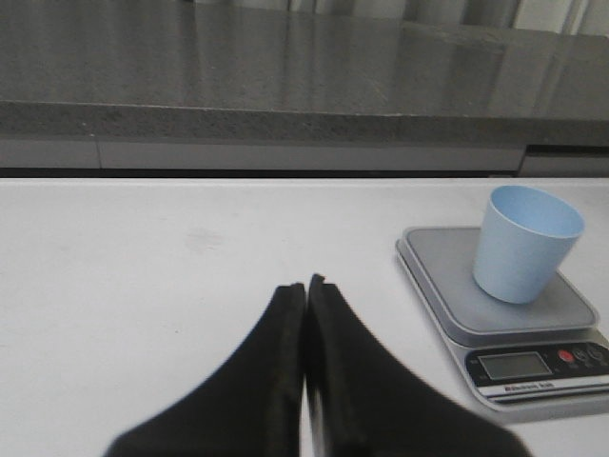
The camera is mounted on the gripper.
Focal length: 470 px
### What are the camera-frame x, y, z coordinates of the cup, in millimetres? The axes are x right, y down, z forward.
(166, 17, 368)

